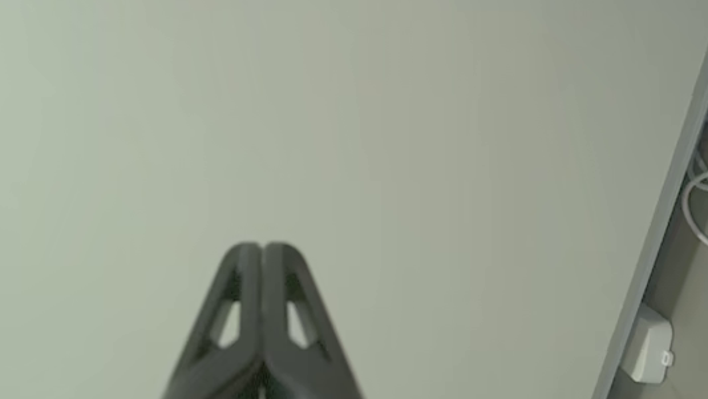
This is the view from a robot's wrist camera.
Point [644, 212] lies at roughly 0.811 m from the camera.
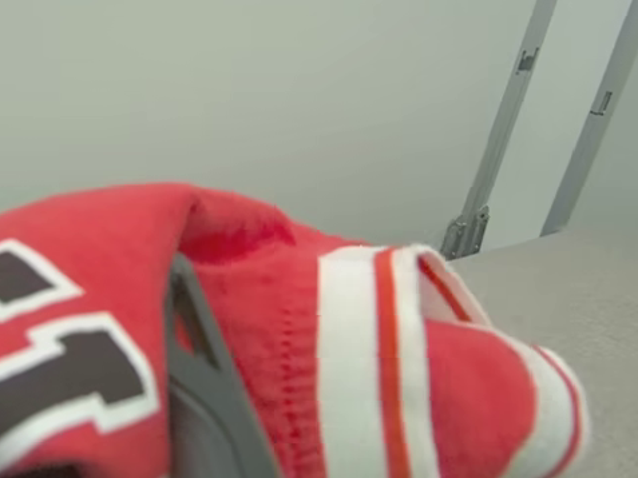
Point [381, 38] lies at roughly 0.847 m from the camera.
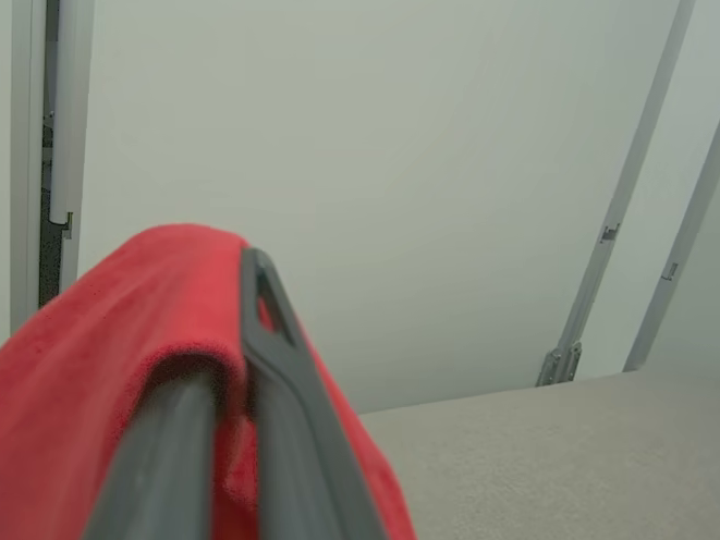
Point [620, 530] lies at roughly 0.513 m from the camera.
